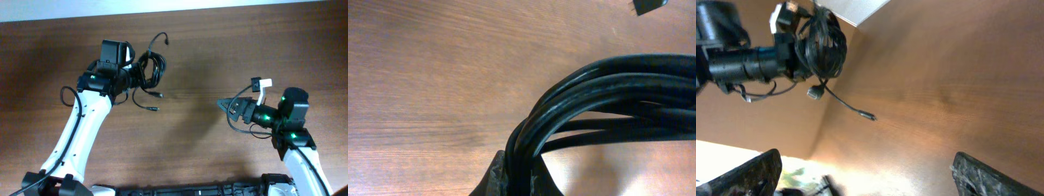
(1) To aim straight at the coil located at (824, 46), how far up or down in the tool frame should the gripper travel, in mm? Answer in a sentence.
Solution: Measured in the wrist cam image, the coil located at (824, 46)'s vertical distance from the end effector's aim line is 32 millimeters up.
(2) How far in front of the end effector tip, along its axis, is the coil located at (824, 46), in mm? Answer in a sentence.
Solution: To be level with the coil located at (824, 46), the gripper must still advance 187 millimeters.
(3) Is the coil located at (824, 46) left or right of the gripper, and by how much, in mm? Answer in a sentence.
Solution: Measured left/right from the fingertips, the coil located at (824, 46) sits 65 millimeters left.
